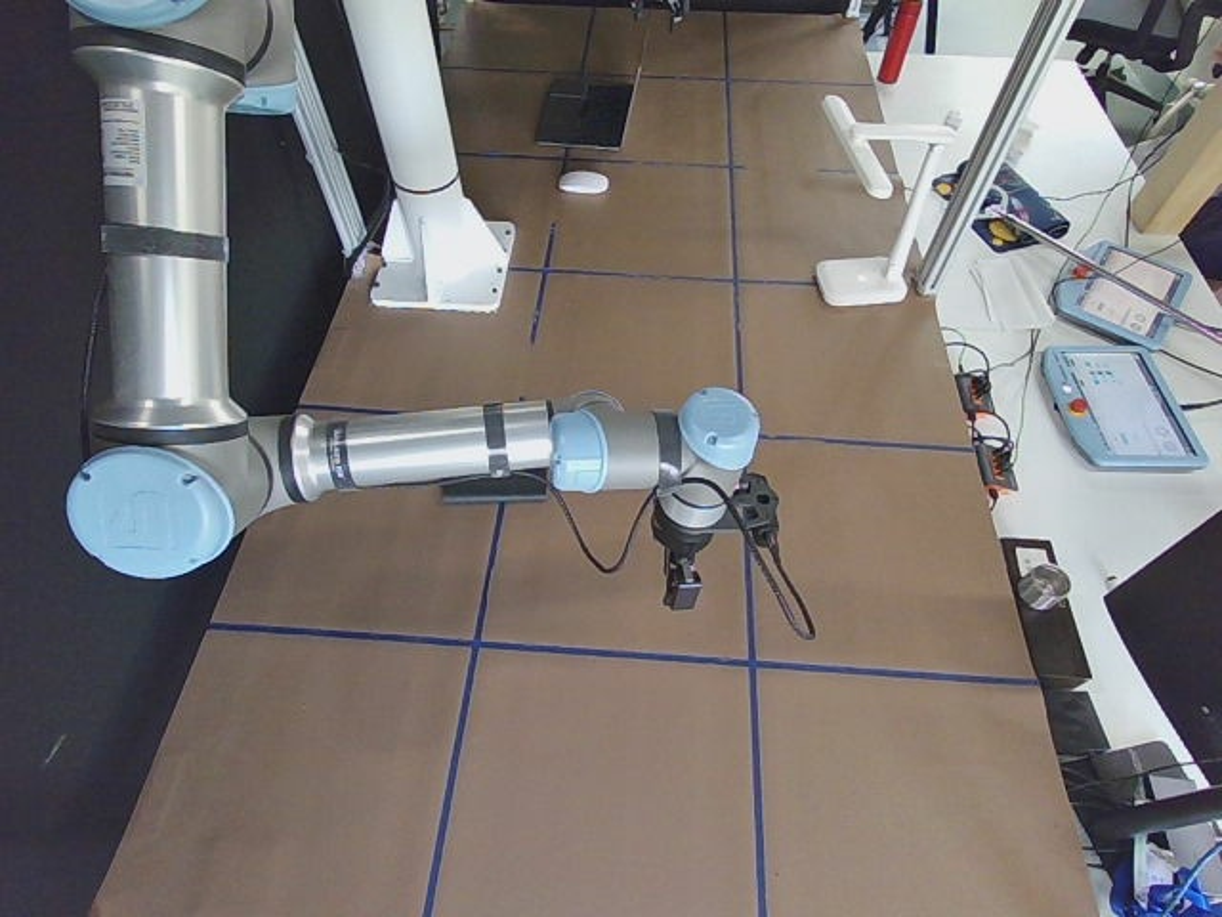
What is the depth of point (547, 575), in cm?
108.5
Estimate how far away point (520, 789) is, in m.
0.914
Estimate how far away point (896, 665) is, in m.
1.008
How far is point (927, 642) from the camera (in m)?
1.026
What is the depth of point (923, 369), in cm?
132.3
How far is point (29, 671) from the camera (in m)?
0.825
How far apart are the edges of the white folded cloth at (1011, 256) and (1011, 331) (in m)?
0.217
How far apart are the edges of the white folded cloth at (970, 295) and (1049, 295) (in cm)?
15.8
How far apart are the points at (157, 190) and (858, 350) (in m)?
1.160
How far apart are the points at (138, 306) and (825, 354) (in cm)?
112.0
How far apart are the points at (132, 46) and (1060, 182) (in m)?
2.067
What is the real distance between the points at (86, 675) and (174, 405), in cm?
59.0
